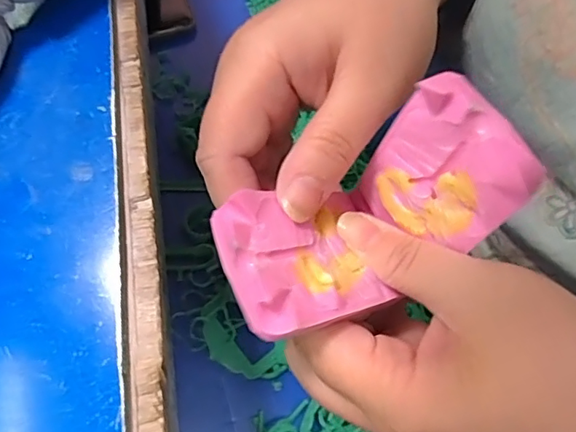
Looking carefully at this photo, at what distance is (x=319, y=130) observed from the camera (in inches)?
6.65

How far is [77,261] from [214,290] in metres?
0.142

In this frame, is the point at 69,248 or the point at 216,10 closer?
the point at 69,248

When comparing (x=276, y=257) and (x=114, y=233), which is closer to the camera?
(x=276, y=257)

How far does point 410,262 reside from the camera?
17.0 centimetres

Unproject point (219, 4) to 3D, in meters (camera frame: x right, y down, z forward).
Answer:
(-0.050, -0.153, 0.385)

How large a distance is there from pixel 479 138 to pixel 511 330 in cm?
5.6

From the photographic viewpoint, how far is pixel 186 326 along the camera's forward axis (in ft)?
1.008

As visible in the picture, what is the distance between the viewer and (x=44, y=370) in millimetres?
171

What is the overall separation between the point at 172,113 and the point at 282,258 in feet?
0.734

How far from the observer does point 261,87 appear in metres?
0.168

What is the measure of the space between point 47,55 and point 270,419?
21.9cm

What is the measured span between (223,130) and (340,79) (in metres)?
0.041

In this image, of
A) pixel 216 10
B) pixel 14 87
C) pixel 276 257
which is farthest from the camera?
pixel 216 10

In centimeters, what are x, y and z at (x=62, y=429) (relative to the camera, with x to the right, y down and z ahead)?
(-7.0, 6.7, 16.5)

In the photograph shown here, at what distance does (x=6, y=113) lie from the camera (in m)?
0.200

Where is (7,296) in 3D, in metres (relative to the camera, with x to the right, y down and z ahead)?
(-0.094, 0.027, 0.178)

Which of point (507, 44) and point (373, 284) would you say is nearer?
point (373, 284)

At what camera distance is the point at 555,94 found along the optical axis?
0.203m

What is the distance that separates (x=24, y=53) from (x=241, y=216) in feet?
0.391

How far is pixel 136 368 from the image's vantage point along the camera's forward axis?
175 mm

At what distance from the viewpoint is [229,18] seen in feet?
1.265

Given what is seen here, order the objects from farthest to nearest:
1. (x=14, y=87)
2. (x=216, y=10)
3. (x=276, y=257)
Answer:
(x=216, y=10) > (x=14, y=87) > (x=276, y=257)
